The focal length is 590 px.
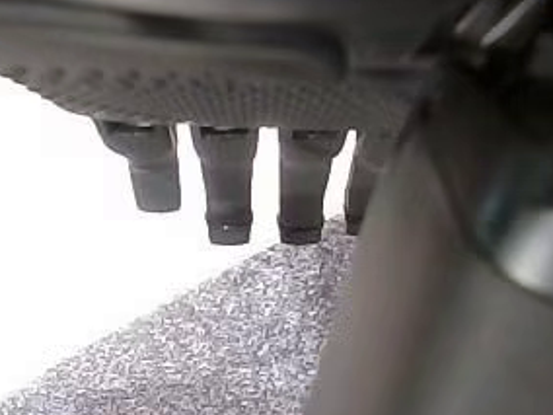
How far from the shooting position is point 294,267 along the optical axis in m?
0.50

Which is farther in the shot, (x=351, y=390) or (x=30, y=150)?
(x=30, y=150)

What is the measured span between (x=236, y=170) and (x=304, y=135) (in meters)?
0.07

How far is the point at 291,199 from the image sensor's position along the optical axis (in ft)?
0.62

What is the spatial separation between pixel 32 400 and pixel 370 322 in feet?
1.64

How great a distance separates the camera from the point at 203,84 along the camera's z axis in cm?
7.1

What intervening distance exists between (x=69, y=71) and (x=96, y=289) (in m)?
0.46

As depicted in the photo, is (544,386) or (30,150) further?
(30,150)

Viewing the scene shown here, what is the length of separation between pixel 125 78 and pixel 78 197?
0.47 m

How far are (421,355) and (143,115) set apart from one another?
0.175 feet

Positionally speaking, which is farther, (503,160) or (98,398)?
(98,398)

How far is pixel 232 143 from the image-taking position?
0.623 ft

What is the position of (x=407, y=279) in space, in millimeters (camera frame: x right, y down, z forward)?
(14, 7, 61)

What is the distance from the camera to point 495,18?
5.7cm

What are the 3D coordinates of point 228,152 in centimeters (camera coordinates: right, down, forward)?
(-1.6, -1.7, 19.2)

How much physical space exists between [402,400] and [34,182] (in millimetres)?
519

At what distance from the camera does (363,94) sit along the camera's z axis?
0.07 meters

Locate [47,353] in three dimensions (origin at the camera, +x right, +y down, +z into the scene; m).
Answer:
(-0.199, 0.126, 0.494)

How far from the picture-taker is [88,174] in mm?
523

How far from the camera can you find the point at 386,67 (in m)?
0.06

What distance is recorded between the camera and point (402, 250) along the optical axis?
0.203 ft
